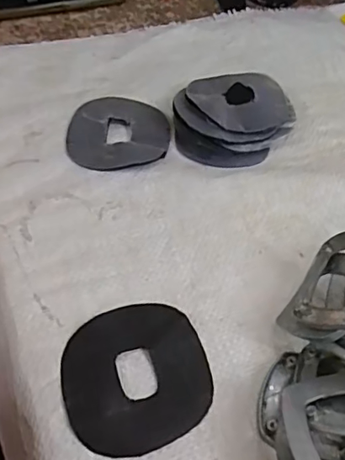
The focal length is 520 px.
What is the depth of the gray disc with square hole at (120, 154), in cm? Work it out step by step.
Edge pixels: (66, 133), (170, 133)
Physical span: about 8.2 cm
Apparent span = 170 - 66 = 104 px
Distance from the camera = focal length * physical span / apparent span = 520 * 8.2 / 104 = 41.0 cm
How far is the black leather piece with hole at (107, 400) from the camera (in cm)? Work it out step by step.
Edge pixels: (135, 304), (135, 457)
Physical span: about 8.5 cm
Apparent span = 457 - 304 = 153 px
Distance from the camera = focal length * physical span / apparent span = 520 * 8.5 / 153 = 28.9 cm
